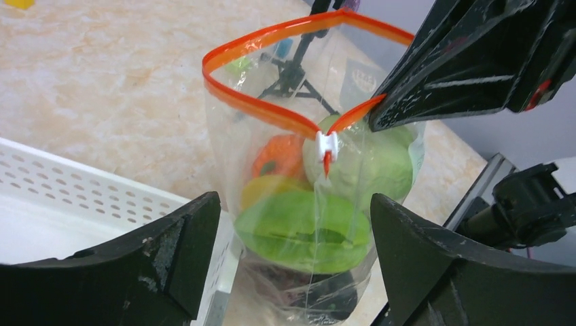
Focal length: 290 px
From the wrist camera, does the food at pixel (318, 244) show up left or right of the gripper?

Right

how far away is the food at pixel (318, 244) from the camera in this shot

19.2cm

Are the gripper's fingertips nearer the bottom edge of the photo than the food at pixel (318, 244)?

No

